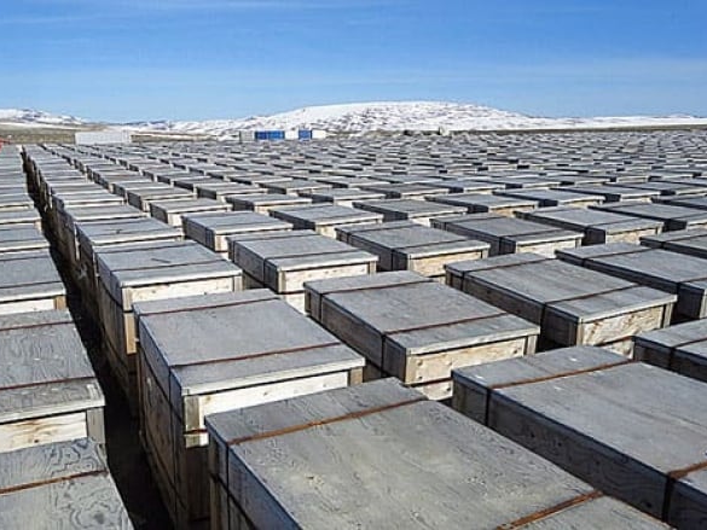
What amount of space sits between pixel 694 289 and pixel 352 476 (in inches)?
159

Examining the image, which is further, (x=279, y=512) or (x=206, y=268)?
(x=206, y=268)

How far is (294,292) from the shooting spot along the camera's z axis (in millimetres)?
5991

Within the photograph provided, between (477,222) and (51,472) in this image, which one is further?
(477,222)

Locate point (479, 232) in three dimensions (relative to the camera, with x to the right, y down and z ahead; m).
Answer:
(1.51, -0.39, 7.76)

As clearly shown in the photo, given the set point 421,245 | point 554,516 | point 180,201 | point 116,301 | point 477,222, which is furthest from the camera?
point 180,201

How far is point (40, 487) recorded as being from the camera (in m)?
2.46

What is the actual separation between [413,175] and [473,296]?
37.2ft

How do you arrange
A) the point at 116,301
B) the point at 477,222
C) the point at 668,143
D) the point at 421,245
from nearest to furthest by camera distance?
the point at 116,301, the point at 421,245, the point at 477,222, the point at 668,143

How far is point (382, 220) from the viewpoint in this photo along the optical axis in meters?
9.52

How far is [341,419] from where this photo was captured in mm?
2958

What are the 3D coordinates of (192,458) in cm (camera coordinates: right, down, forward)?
(-94, 113, 365)

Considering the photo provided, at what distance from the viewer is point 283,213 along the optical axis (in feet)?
30.5

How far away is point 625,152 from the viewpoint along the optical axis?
2934cm

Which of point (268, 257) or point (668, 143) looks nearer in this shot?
point (268, 257)

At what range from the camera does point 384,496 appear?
239 cm

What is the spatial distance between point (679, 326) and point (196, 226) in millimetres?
5901

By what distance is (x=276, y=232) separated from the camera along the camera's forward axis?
25.6 feet

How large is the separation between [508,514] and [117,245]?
5.91m

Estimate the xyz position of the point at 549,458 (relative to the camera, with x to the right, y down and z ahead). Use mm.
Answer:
(927, 919, 3080)

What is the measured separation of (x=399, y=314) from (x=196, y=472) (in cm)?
184

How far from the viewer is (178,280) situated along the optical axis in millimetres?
5578

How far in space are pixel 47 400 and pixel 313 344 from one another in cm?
158
